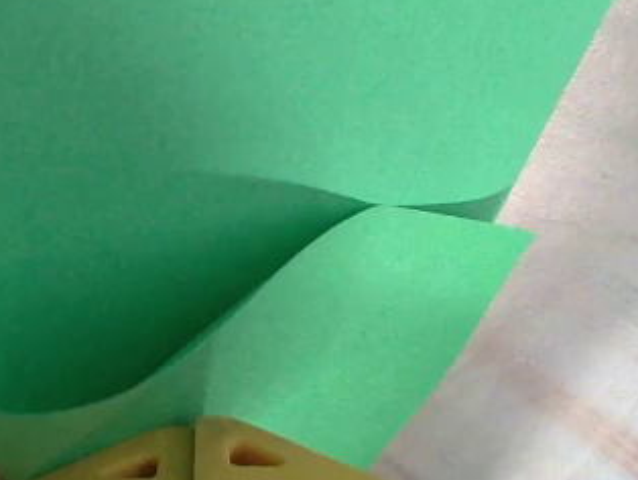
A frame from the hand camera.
Question: From the camera, how far is the spot at pixel (118, 456)? Measure in mm.
Answer: 81 mm.

Question: which is nearer, the spot at pixel (533, 330) or the spot at pixel (429, 165)
Answer: The spot at pixel (429, 165).

Question: How far into the scene is the spot at pixel (194, 139), counting from the camera? Measure in mm.
Answer: 71 mm.

Question: Between the spot at pixel (527, 165) and the spot at pixel (218, 267), which is further from where the shot was taken?
Answer: The spot at pixel (527, 165).

Question: Distance from the spot at pixel (429, 165) to the spot at pixel (533, 330)? Measure in mm.
Answer: 81 mm.

Question: Guess how far the spot at pixel (78, 322) is from the lens. Measure in mm.
Answer: 72 mm.

